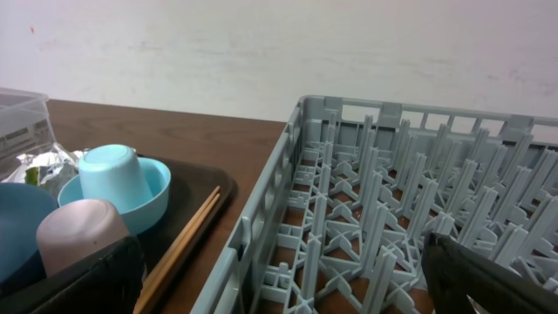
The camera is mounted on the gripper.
Prompt: Given point column 162, row 215 and point column 238, row 120, return the one farther from the camera.
A: point column 238, row 120
B: point column 162, row 215
Response: A

Prompt: Report the depth value at point column 17, row 154.
A: 229 millimetres
B: 415 millimetres
Response: B

Prompt: Compute the norm of the vector from point column 542, row 17 to point column 238, row 120.
A: 549 millimetres
B: 967 millimetres
Response: A

Prompt: Depth to point column 542, row 17, please.
A: 665 millimetres
B: 299 millimetres
C: 446 millimetres
D: 993 millimetres
Response: C

Prompt: Say which is more distant from the camera: point column 366, row 267 or point column 356, row 34.
A: point column 356, row 34
B: point column 366, row 267
Response: A

